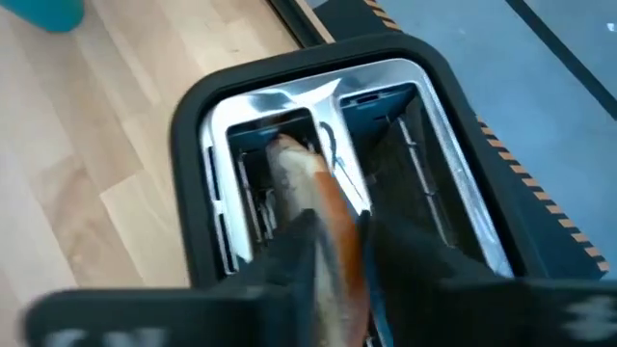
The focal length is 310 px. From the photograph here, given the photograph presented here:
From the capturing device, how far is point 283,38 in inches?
13.17

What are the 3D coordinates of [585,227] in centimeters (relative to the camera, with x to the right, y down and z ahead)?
(107.4, 21.2, 119.3)

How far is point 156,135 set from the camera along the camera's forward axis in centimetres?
30.4

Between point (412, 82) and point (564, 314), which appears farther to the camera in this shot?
point (412, 82)

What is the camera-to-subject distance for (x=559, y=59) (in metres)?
1.36

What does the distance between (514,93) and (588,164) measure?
408mm

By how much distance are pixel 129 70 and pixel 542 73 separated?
1.61 m

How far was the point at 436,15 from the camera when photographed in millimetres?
1382

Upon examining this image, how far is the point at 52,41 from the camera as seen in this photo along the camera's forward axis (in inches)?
12.61

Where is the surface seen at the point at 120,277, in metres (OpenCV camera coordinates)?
(-0.165, 0.092, 0.272)

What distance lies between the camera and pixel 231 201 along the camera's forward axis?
0.12 meters

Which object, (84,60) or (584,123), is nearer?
(84,60)

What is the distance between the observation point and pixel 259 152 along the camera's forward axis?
0.441 ft

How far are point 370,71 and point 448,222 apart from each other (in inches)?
2.76

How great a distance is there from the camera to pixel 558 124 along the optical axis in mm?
1287

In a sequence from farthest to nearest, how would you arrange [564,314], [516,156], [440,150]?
[516,156]
[440,150]
[564,314]

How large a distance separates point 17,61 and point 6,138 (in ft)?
0.27

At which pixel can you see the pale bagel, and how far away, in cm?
(324,217), 10.7 cm
